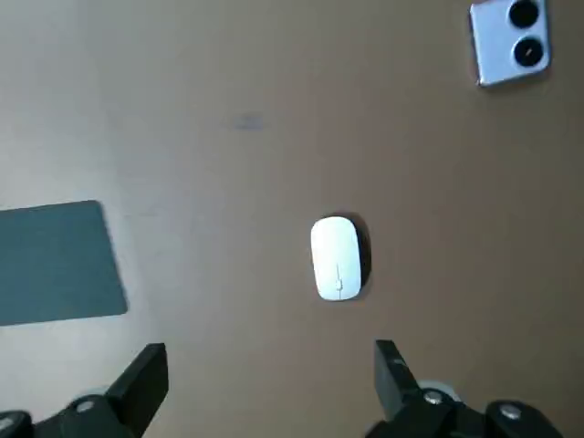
> Along the gripper's pointing direction, would the white mouse lie beyond a 30 inches advance?
Nope
> Is the white mouse leftward or rightward of the gripper?
Right
